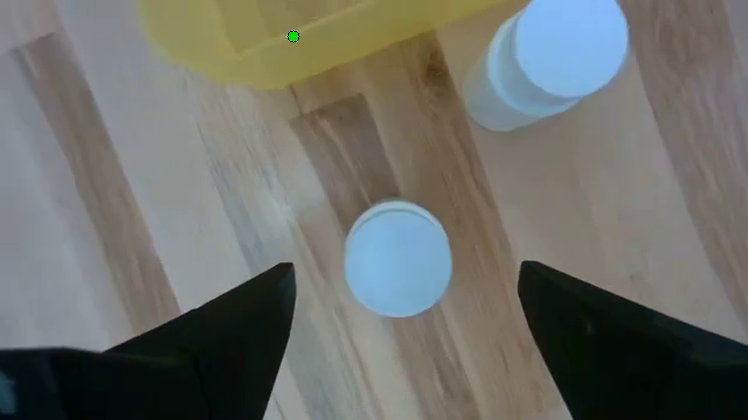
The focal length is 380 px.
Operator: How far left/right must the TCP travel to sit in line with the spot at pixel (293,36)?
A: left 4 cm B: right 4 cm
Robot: A
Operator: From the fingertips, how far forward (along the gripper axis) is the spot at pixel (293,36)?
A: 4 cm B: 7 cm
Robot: A
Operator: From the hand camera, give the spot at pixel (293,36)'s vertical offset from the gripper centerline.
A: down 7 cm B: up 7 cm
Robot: B
